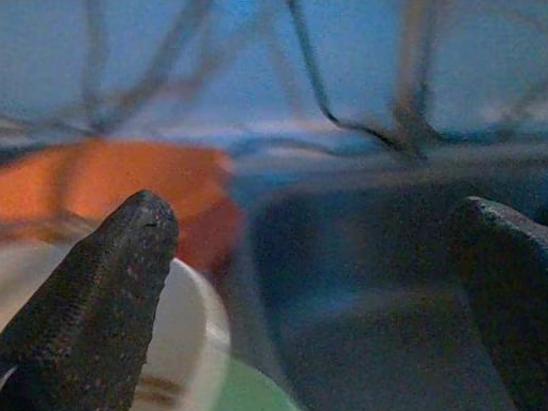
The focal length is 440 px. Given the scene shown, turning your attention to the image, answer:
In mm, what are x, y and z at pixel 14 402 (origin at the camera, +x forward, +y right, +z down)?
(56, -33, 25)

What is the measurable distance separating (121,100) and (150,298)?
1.443 feet

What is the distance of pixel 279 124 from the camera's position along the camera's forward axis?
0.537 metres

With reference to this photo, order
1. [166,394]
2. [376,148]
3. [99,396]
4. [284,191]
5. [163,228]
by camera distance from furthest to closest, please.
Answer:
[376,148] → [284,191] → [166,394] → [163,228] → [99,396]

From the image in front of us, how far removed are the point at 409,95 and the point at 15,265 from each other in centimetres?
45.6

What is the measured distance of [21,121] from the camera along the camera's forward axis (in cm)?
47.4

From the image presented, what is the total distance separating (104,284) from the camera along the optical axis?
0.068m

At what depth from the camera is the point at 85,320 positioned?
6.3cm

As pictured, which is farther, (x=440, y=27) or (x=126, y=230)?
(x=440, y=27)

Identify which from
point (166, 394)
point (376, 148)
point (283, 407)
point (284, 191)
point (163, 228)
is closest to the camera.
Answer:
point (163, 228)

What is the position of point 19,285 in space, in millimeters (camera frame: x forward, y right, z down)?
(223, -130, 41)

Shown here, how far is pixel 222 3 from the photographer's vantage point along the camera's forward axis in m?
0.449

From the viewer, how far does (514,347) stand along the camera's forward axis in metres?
0.076

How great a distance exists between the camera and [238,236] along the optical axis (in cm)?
37.1

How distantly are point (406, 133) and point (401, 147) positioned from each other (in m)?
0.018

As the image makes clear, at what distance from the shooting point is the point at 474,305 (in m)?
0.089

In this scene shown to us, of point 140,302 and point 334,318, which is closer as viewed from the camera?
point 140,302

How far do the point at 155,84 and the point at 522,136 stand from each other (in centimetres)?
47.8

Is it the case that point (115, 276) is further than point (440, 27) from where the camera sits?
No

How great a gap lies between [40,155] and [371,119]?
1.227 ft

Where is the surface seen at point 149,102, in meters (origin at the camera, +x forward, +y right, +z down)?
(0.495, -0.144, -0.119)

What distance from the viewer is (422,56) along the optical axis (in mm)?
505

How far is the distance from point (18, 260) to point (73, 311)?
0.196 m
